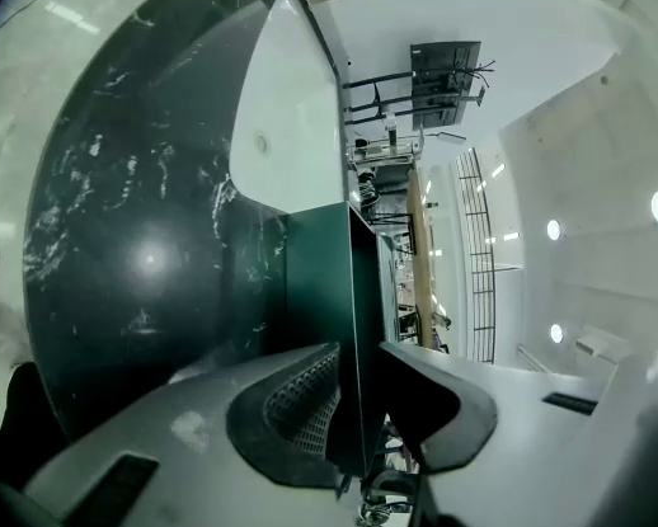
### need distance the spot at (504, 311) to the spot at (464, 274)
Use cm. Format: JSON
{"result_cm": 203}

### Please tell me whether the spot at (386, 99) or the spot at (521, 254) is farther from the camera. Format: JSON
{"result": "spot at (521, 254)"}

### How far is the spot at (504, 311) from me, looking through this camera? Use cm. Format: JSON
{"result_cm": 452}

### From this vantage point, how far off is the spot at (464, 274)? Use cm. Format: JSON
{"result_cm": 478}

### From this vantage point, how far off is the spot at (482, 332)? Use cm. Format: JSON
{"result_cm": 471}

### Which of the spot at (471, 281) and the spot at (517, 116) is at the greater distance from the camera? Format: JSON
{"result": "spot at (471, 281)"}

